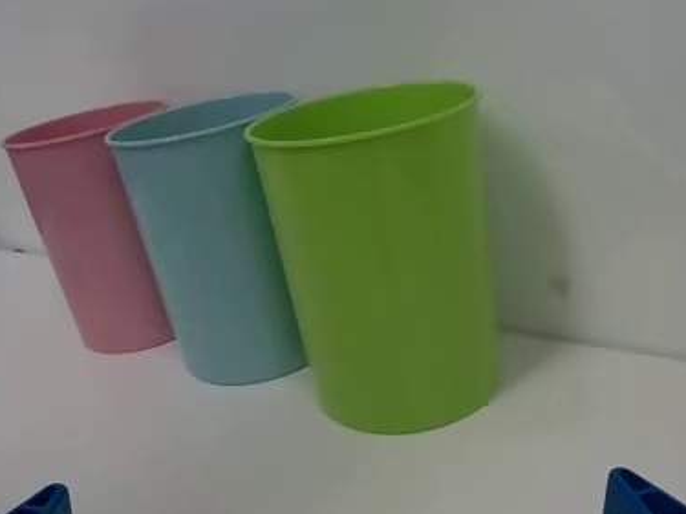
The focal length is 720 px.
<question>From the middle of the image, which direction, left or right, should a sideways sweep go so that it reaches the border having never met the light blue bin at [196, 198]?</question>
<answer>Right.</answer>
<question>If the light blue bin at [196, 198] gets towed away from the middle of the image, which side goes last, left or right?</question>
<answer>Right.</answer>
